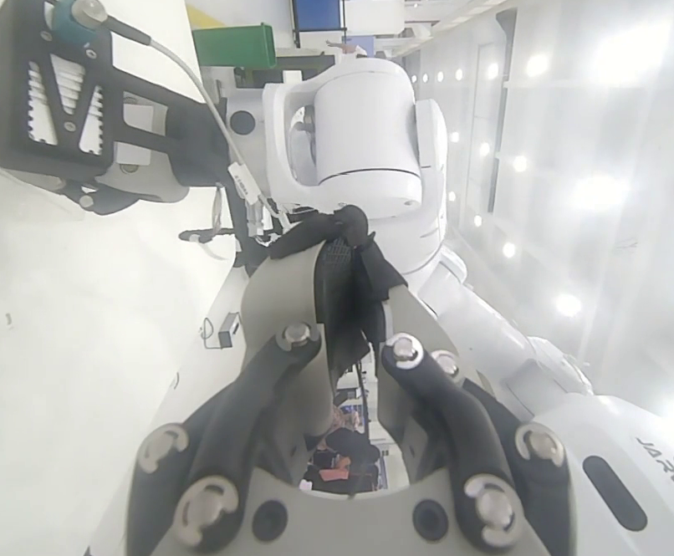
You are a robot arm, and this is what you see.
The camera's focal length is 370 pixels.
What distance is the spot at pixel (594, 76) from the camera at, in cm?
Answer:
417.6 cm from the camera.
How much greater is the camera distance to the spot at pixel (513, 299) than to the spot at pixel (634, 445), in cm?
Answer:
About 543.9 cm further away.
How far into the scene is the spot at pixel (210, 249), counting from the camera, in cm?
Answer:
Roughly 66.3 cm from the viewpoint.
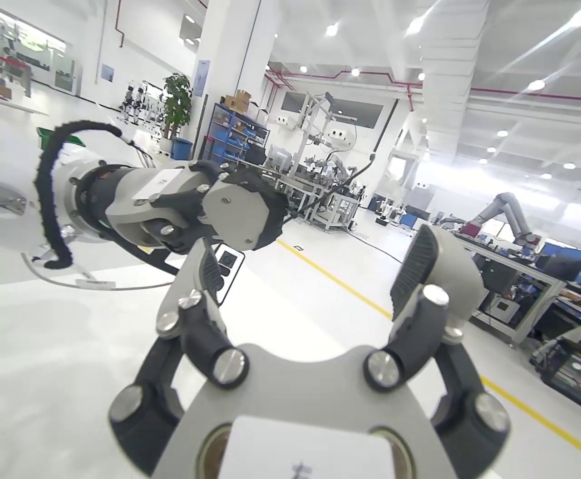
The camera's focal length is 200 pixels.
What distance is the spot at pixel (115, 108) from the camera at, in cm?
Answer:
510.6 cm from the camera.
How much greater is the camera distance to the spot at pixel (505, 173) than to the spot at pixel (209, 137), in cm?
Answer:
About 87.1 cm further away.
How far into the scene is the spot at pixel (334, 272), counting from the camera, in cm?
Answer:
Roughly 253.1 cm from the viewpoint.
